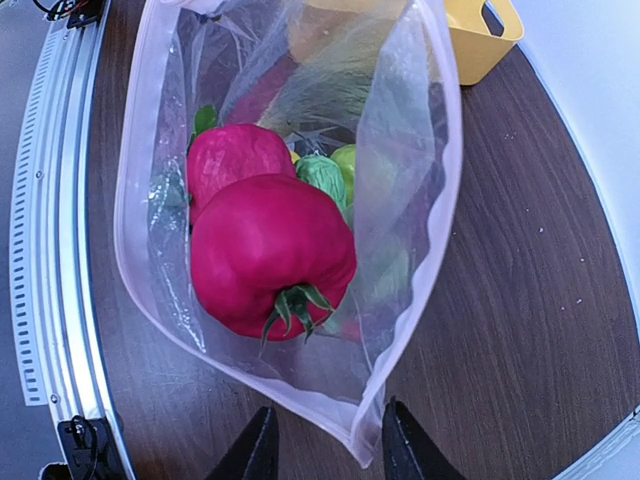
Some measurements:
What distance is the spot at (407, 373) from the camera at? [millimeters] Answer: Roughly 318 millimeters
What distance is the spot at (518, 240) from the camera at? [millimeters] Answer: Roughly 373 millimeters
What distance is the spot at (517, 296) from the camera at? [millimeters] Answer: Roughly 353 millimeters
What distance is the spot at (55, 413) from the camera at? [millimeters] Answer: Roughly 258 millimeters
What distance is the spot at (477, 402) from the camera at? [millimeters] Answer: Roughly 316 millimeters
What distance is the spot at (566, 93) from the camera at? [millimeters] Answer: Roughly 442 millimeters
